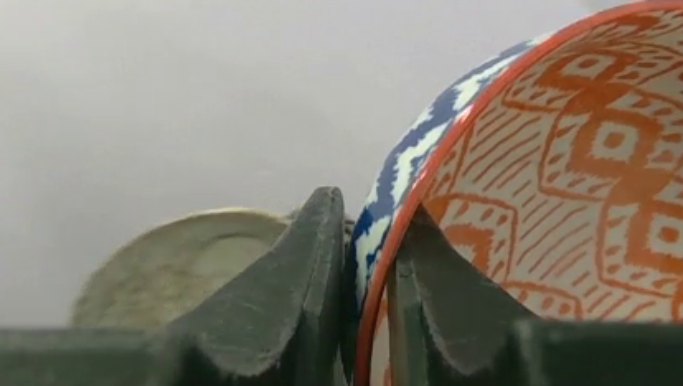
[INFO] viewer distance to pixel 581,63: 14.5 cm
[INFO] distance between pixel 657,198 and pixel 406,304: 10.7 cm
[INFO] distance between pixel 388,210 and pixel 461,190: 4.7 cm
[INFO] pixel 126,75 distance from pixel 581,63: 46.6 cm
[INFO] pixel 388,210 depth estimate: 11.4 cm
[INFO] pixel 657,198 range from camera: 17.0 cm
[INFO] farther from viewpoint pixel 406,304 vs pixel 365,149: pixel 365,149
